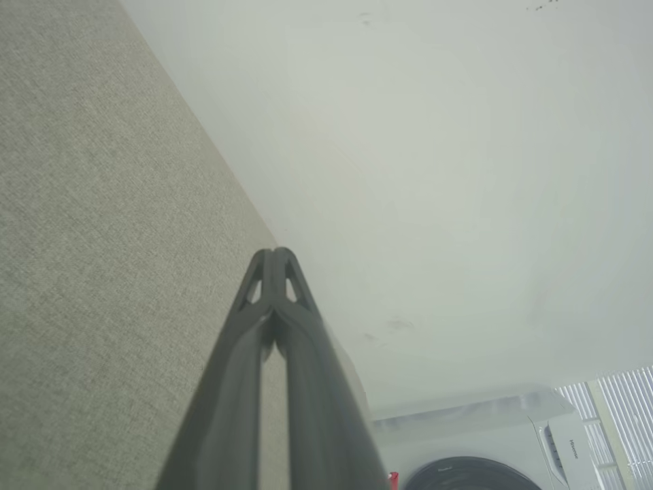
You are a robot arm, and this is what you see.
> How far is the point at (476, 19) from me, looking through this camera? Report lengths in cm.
The distance between the lens and the point at (476, 19) is 50.6 cm.
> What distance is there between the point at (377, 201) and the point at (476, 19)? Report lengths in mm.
The distance of the point at (377, 201) from the point at (476, 19) is about 333 mm.
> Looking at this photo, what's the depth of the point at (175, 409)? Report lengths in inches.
From the lens, the point at (175, 409) is about 7.7 in away.
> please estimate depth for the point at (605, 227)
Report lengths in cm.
Measured from the camera, the point at (605, 227) is 75.3 cm away.
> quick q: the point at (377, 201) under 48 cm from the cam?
No
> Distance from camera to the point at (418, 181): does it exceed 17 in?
Yes
